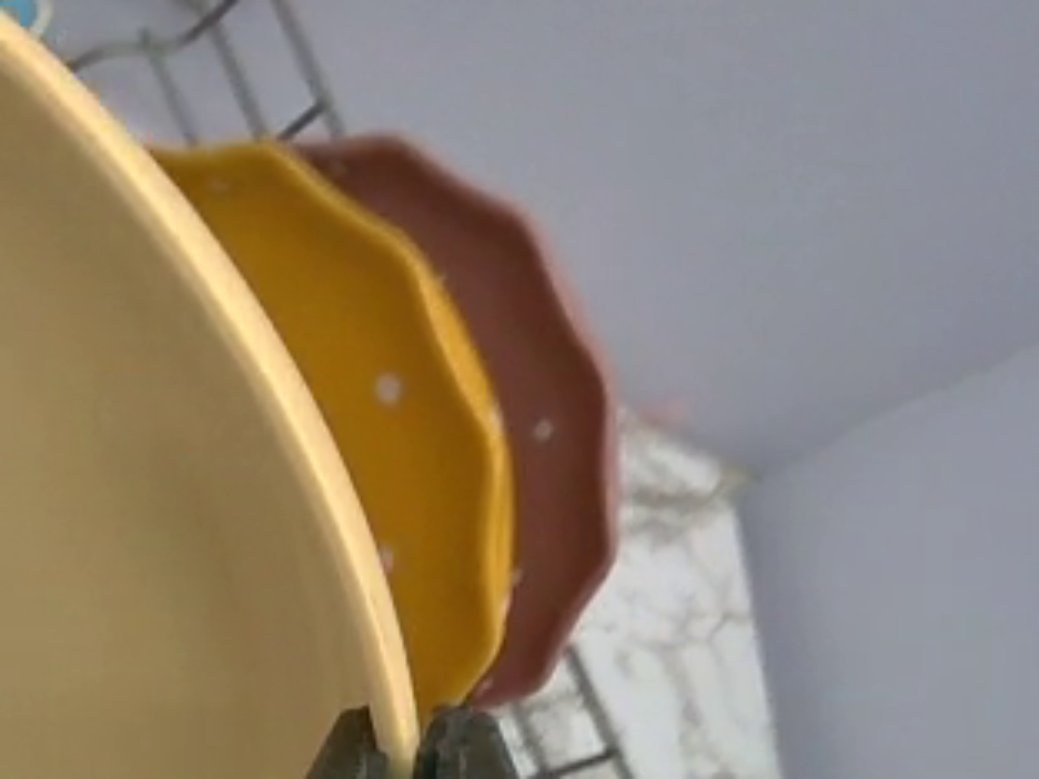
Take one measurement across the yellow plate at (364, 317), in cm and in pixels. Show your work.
Actual span ≈ 14.1 cm
Opposite edges: (264, 144), (501, 636)
Apparent span = √((501 - 264)² + (636 - 144)²) = 546 px
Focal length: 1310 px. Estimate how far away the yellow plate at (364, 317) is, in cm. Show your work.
Distance from the camera = focal length × actual span / apparent span = 1310 × 14.1 / 546 = 33.8 cm
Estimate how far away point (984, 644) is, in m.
0.74
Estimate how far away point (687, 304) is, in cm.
70.7
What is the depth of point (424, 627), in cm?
35.1
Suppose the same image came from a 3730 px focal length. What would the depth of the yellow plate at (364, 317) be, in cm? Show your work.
Distance from the camera = focal length × actual span / apparent span = 3730 × 14.1 / 546 = 96.3 cm
